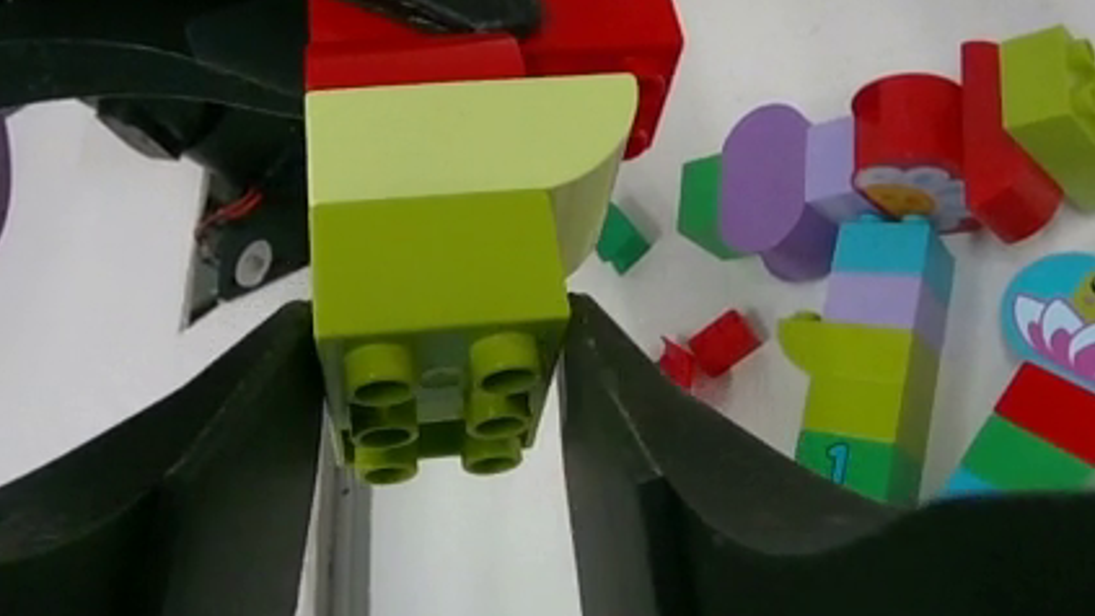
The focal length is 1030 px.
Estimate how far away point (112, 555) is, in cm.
6.3
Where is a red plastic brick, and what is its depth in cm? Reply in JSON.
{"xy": [1080, 423], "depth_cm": 29.1}
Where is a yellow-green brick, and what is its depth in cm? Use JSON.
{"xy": [1080, 125], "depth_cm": 29.7}
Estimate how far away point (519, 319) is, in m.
0.124
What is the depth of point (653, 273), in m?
0.446
